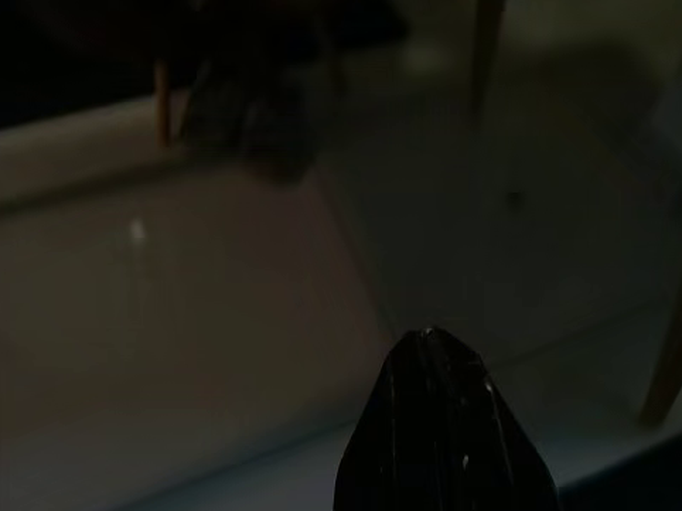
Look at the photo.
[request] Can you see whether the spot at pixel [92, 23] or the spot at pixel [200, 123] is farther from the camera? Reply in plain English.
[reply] I'd go with the spot at pixel [200, 123].
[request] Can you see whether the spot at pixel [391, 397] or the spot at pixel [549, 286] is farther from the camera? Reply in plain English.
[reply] I'd go with the spot at pixel [549, 286].
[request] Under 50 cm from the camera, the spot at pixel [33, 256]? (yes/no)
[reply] no
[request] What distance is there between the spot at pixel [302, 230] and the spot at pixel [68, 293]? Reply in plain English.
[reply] 33.5 cm or so.
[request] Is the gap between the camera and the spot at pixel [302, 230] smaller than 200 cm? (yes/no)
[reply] yes
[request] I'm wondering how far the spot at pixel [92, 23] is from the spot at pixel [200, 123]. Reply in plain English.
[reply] roughly 20.8 cm
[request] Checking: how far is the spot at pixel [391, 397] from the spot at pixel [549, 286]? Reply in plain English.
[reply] It's about 81.5 cm.
